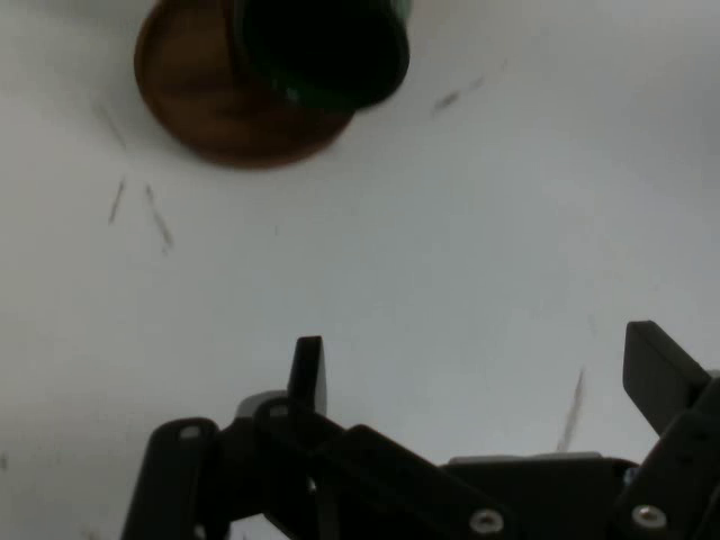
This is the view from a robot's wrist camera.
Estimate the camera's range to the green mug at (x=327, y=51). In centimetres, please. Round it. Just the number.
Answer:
38
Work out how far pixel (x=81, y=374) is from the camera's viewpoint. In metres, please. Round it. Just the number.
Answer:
0.36
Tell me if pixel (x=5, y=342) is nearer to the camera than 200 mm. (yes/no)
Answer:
no
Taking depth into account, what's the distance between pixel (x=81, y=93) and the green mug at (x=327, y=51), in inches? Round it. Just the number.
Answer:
6
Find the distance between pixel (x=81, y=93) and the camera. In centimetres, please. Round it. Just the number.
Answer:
42
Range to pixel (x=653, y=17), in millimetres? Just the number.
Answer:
499
